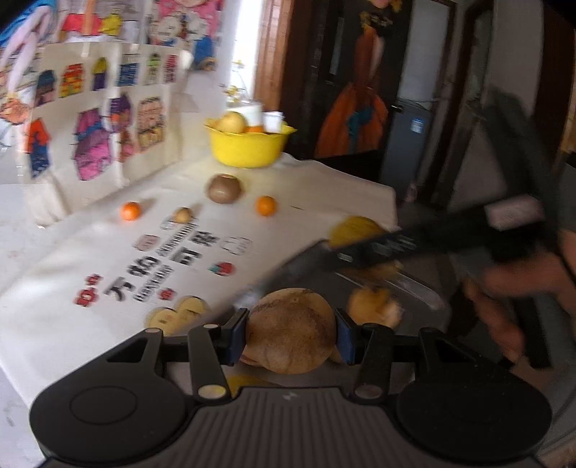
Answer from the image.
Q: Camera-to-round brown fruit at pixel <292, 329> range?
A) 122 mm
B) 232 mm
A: A) 122 mm
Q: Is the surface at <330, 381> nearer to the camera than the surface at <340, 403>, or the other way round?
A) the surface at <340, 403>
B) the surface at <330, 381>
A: A) the surface at <340, 403>
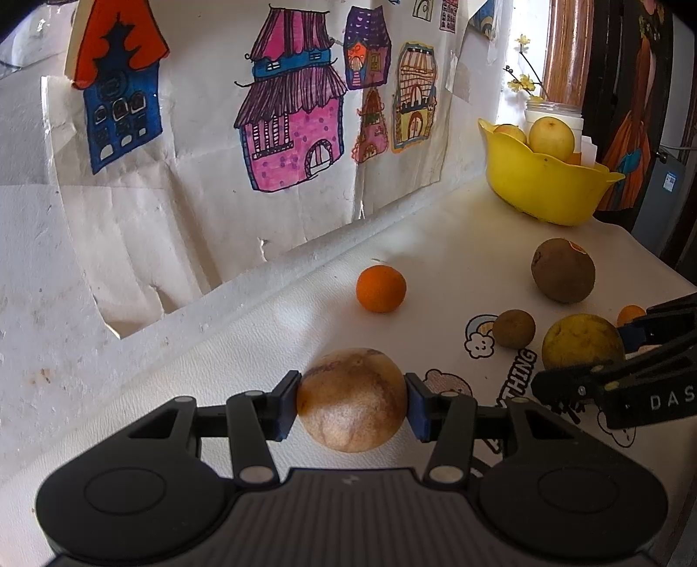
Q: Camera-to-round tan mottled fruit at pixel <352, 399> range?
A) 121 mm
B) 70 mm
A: A) 121 mm
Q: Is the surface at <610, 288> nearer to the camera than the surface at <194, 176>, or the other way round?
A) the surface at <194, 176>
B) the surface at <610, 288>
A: A) the surface at <194, 176>
